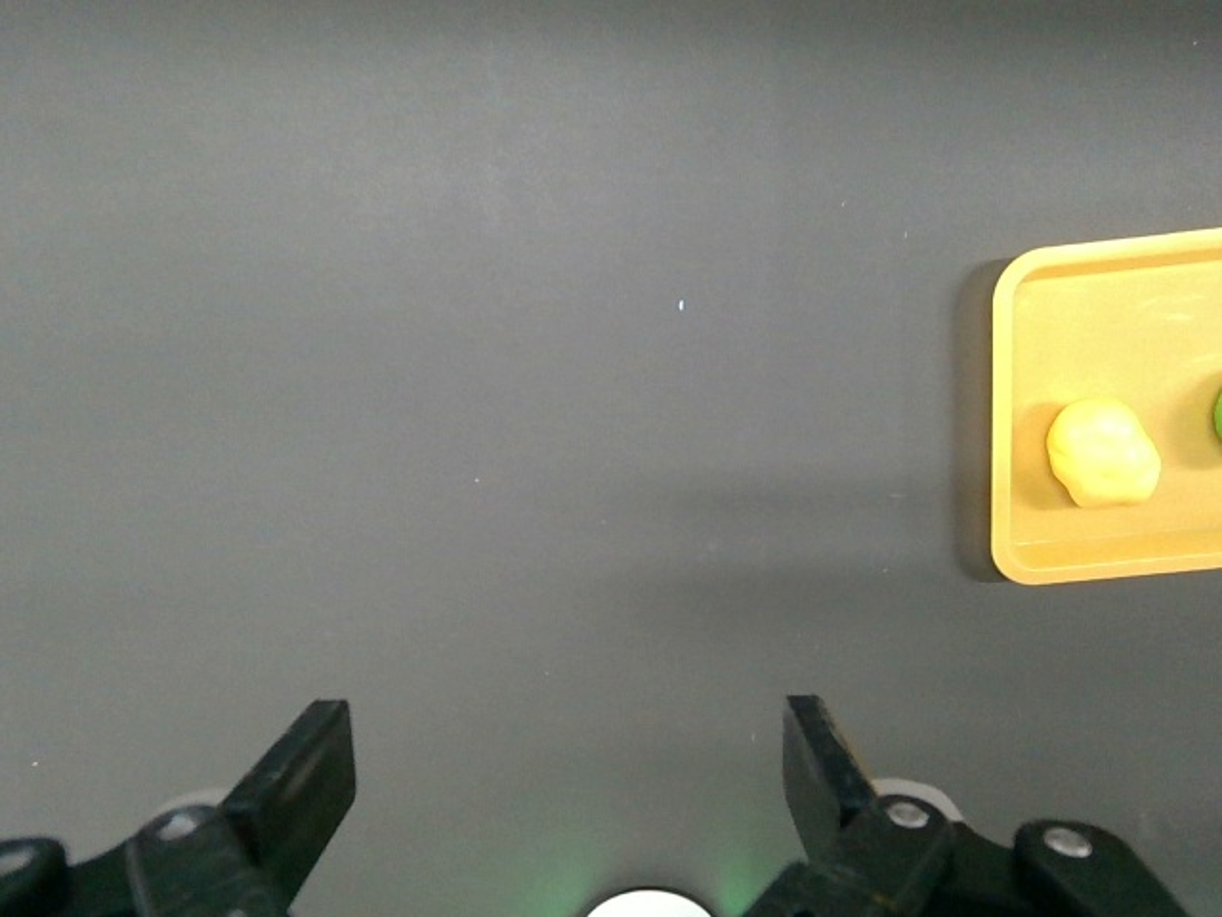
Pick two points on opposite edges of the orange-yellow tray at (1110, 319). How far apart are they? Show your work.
True size ~ 26.6 cm
Edge pixels: (1106, 241), (1106, 577)
Size in the image = 577 - 241 = 336 px
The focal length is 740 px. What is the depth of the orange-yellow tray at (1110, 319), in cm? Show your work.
Depth = focal length * true size / size in the image = 740 * 26.6 / 336 = 58.6 cm
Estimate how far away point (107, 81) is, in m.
0.558
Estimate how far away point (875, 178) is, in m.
0.557
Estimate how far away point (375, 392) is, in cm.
60.8
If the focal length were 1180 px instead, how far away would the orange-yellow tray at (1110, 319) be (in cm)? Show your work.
Depth = focal length * true size / size in the image = 1180 * 26.6 / 336 = 93.4 cm
